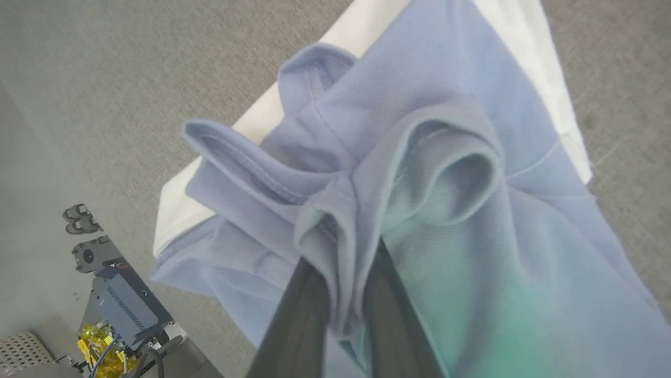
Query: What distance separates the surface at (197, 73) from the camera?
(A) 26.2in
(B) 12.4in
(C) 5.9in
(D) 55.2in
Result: (C)
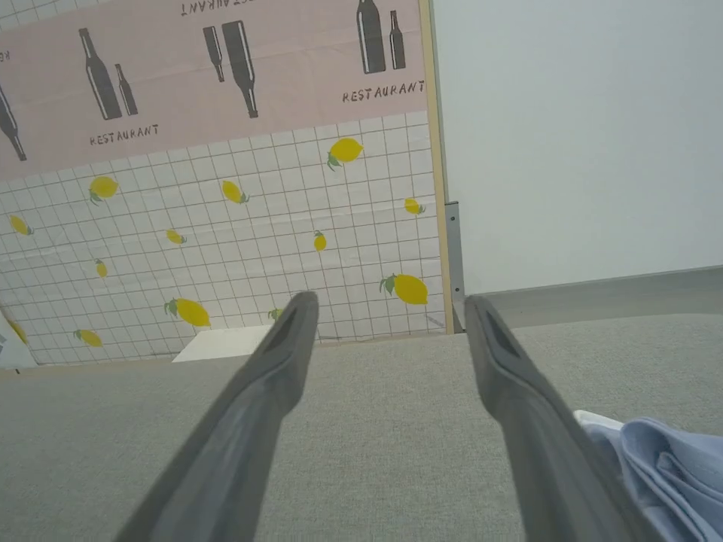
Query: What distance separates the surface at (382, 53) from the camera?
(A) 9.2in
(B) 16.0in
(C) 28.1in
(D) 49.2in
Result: (C)
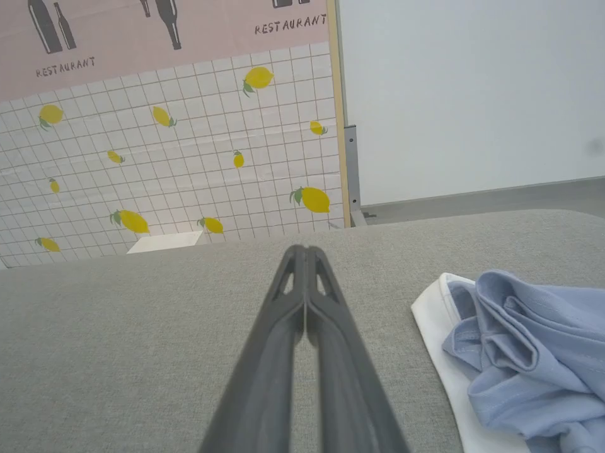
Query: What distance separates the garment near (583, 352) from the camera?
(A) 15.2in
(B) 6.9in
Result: (B)
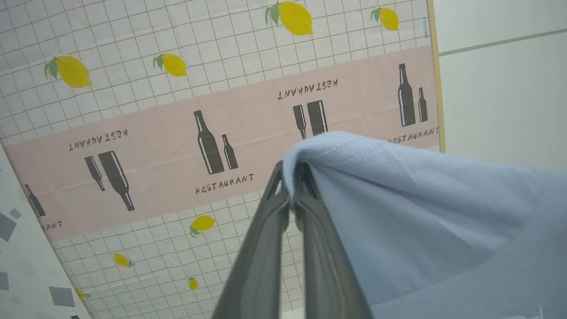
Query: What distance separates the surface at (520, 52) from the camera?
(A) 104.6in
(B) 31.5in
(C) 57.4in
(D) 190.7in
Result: (B)
